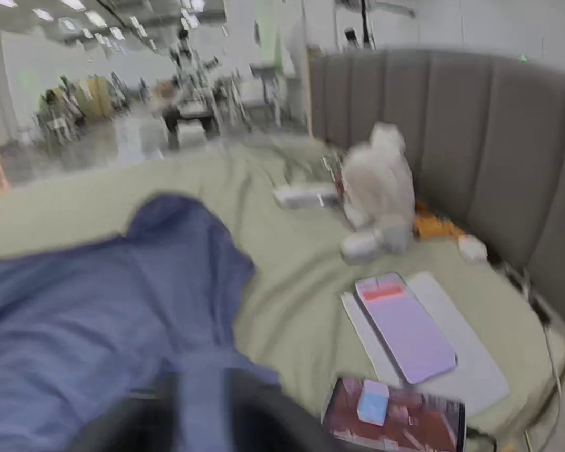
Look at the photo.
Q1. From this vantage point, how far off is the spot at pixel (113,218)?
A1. approximately 59.4 centimetres

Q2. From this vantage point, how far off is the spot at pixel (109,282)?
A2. approximately 39.9 centimetres

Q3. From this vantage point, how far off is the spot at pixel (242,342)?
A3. approximately 32.5 centimetres

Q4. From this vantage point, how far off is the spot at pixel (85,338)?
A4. approximately 30.0 centimetres

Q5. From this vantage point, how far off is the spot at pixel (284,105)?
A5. approximately 435.9 centimetres

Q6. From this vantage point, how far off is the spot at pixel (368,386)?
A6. approximately 27.3 centimetres

